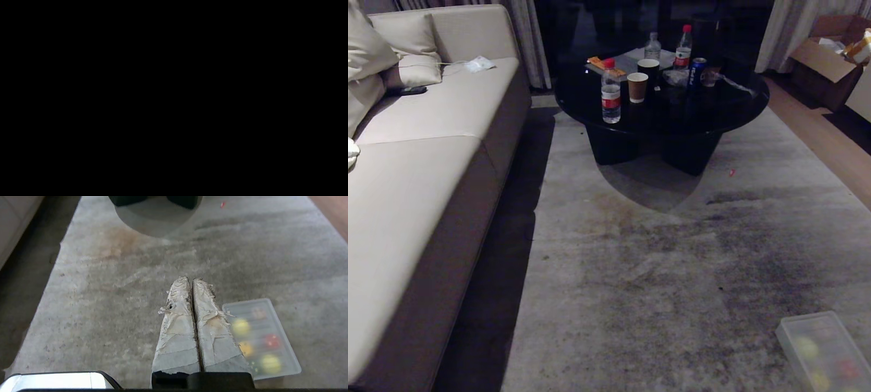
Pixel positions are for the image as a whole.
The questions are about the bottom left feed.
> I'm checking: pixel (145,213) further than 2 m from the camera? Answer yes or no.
no
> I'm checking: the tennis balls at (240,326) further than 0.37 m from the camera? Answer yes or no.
yes
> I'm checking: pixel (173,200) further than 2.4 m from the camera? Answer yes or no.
no
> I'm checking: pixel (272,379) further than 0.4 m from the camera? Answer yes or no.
yes
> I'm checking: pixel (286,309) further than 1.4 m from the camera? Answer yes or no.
no
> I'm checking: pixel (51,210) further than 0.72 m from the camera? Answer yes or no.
yes
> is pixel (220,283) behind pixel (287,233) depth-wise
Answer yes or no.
no
